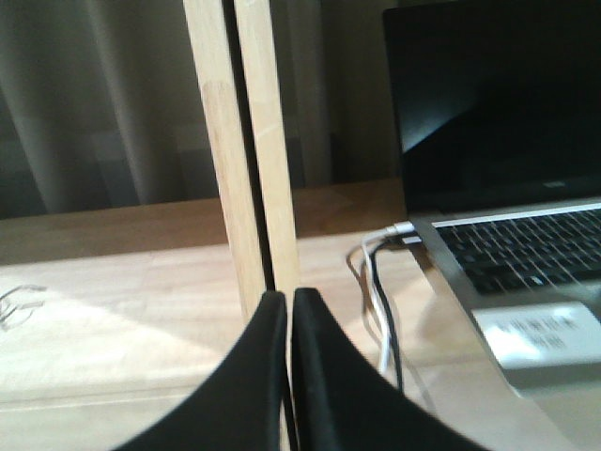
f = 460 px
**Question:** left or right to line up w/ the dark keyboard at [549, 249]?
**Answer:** Right.

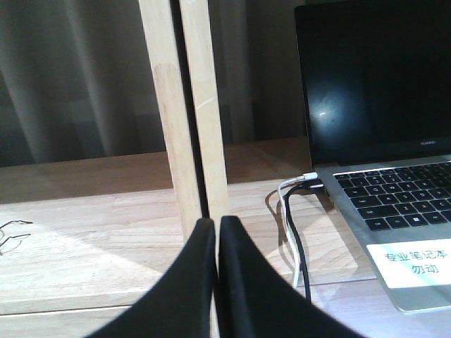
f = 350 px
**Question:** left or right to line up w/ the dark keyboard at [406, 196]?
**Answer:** Right.

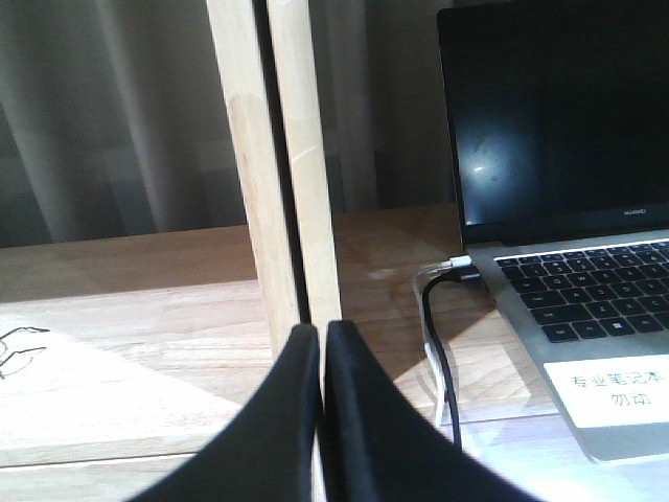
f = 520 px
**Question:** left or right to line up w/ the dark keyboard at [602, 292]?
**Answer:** Right.

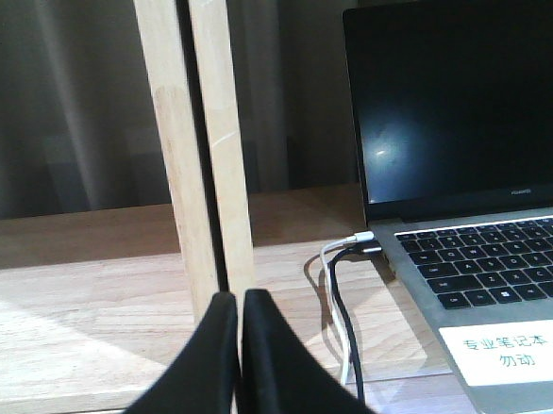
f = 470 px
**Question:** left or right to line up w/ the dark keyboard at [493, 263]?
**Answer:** Right.

